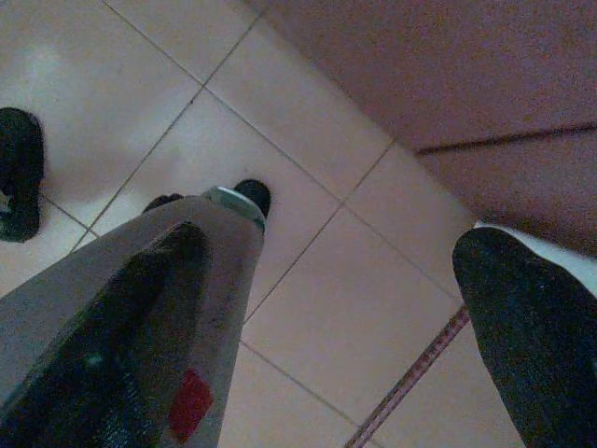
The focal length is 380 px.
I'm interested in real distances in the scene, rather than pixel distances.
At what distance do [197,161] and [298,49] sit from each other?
226mm

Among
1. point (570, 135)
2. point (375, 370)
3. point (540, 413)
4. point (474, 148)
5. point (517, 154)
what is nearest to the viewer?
point (540, 413)

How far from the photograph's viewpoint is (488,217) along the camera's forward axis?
56.1cm

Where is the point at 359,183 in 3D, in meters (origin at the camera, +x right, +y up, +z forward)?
(0.102, 0.058, 0.617)

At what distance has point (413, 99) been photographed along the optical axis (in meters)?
0.41

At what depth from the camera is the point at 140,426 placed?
0.211 feet

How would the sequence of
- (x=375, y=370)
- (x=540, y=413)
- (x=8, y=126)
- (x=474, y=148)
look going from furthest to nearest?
(x=375, y=370), (x=8, y=126), (x=474, y=148), (x=540, y=413)

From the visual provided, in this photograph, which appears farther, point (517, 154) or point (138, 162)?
point (138, 162)

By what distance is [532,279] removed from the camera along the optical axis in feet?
0.23

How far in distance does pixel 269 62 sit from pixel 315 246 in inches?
11.83

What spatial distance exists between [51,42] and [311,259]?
0.50 metres

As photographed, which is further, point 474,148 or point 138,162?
point 138,162

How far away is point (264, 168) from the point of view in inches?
23.58

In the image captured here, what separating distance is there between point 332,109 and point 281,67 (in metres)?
0.10

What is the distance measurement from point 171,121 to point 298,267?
306mm

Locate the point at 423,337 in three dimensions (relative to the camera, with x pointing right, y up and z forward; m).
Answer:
(0.221, -0.209, 0.660)

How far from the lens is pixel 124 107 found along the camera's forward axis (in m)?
0.56

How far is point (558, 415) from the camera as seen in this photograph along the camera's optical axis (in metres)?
0.06

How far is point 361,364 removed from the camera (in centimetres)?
66.1

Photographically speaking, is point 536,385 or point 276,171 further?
point 276,171

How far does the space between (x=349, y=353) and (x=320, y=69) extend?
46.9 cm

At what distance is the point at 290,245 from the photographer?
24.42 inches

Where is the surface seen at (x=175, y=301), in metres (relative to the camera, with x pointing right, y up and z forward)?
(-0.025, -0.017, 0.078)
